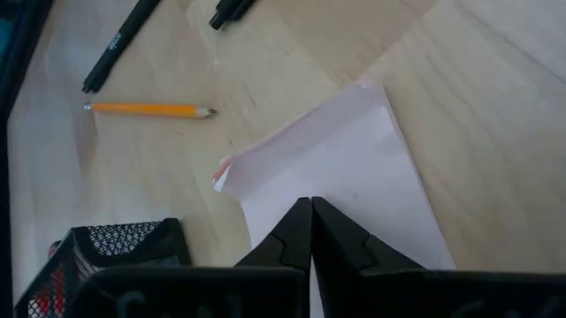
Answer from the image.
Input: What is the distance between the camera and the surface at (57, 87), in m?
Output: 0.336 m
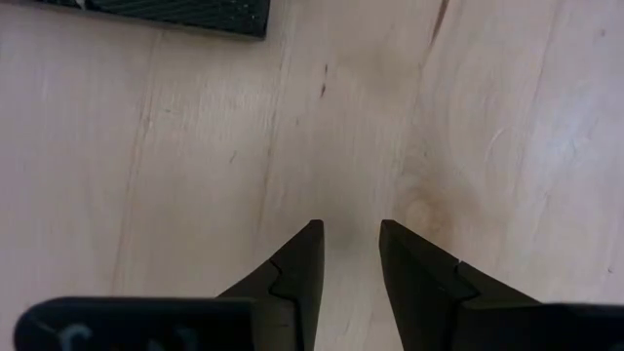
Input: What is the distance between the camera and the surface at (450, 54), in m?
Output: 0.115 m
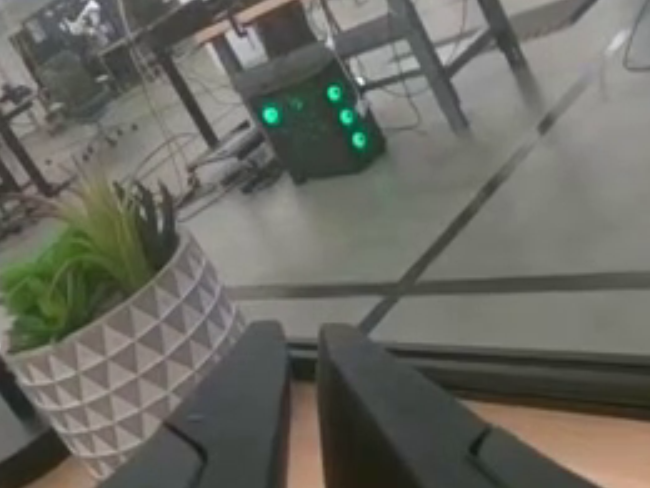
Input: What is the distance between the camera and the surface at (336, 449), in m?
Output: 0.091 m
